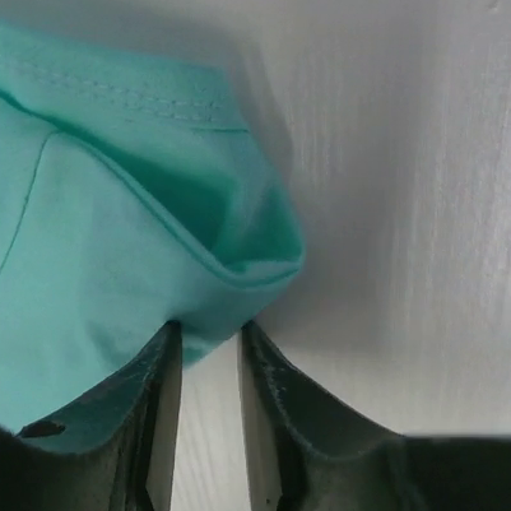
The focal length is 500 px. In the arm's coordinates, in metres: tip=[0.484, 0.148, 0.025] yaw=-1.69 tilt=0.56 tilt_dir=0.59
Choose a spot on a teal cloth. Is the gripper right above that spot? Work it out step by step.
Teal cloth: at (37, 198)
Where the gripper would land: (213, 330)
Offset right in the picture ~ -0.049 m
Offset up in the picture ~ 0.037 m
Picture right, in the arm's axes = (cos(yaw), sin(yaw)) = (cos(-1.69), sin(-1.69)) = (-0.119, -0.993)
Picture up, in the arm's axes = (-sin(yaw), cos(yaw)) = (0.993, -0.119)
Move = offset right * picture right + offset up * picture up = -0.049 * (-0.119, -0.993) + 0.037 * (0.993, -0.119) = (0.043, 0.044) m
Goal = tip + move = (0.484, 0.148) + (0.043, 0.044) = (0.527, 0.192) m
Length of the move = sqrt(0.043**2 + 0.044**2) = 0.062 m
Lined up (within 0.02 m)? 0.062 >= 0.02, so no
